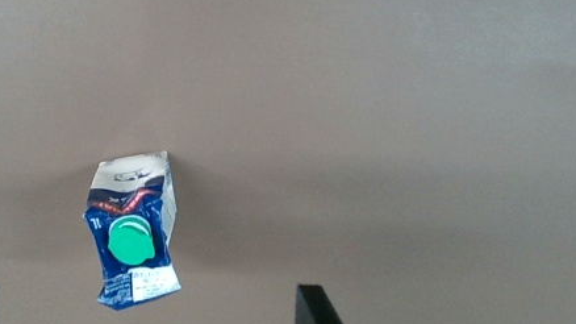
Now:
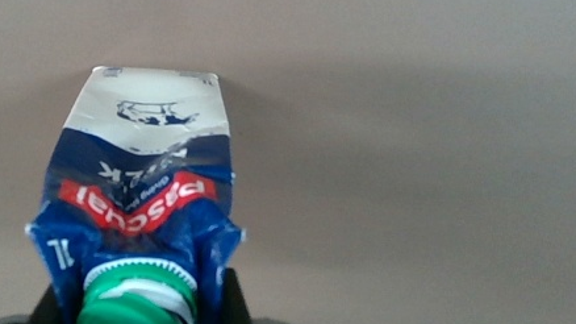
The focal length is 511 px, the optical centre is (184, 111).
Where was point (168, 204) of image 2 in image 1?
[136, 200]
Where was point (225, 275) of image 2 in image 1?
on the gripper
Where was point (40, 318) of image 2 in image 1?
on the gripper
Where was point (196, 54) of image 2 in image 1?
[155, 144]
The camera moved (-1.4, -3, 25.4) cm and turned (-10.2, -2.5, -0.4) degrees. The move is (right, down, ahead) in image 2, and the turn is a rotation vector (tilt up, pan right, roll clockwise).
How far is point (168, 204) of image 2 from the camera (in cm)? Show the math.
In image 1: (136, 200)
Lens distortion: small
Without the rotation = (136, 200) rotated by (10.2, 2.5, 0.4) degrees = (159, 108)
Disparity in y = 108 − 204 = -96 px
Pixels from centre = 108 − 111 = -3 px
Depth = (focal length × move down − pixels from centre × move ahead) ÷ disparity = (511 × (-3) − (-3) × 25.4) ÷ (-96) = (-1533 − (-76.2)) ÷ (-96) = -1456.8 ÷ (-96) = 15.2 cm
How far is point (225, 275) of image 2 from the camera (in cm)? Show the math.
In image 1: it moves with the camera, so can't triangulate
Estimated depth ≈ 14.4 cm
